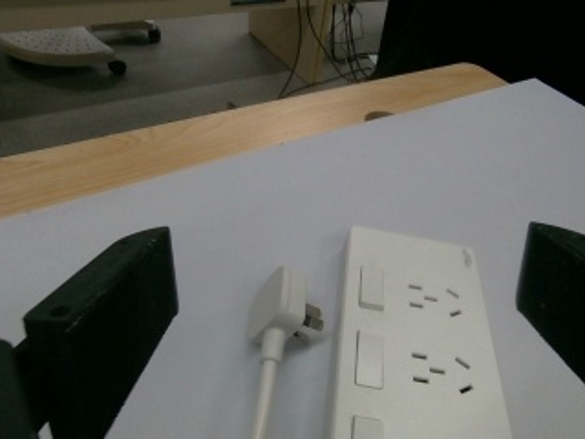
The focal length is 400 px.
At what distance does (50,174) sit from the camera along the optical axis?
33.1 cm

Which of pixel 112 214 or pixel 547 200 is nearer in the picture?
pixel 112 214

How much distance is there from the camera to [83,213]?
0.281m

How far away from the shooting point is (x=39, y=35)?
1546 millimetres

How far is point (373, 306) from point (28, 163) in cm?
30.6

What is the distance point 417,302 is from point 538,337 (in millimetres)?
92

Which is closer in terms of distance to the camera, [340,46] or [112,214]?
[112,214]

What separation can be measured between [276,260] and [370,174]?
0.127m

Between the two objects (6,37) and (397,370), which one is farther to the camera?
(6,37)

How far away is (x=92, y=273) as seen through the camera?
0.250 ft

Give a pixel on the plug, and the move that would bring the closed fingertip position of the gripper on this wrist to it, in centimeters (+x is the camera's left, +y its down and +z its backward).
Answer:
[284,308], offset (1.8, 3.8, -9.1)

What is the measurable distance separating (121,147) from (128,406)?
24.3cm

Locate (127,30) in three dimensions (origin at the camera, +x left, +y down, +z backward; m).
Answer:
(0.774, -0.887, -1.875)

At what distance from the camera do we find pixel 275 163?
34.1 centimetres

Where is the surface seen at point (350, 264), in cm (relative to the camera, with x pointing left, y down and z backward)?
(-3.5, 2.7, -24.3)

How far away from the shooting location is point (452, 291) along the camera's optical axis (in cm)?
23.6

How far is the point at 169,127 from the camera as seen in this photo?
0.395m

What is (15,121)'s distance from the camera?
1.350 m
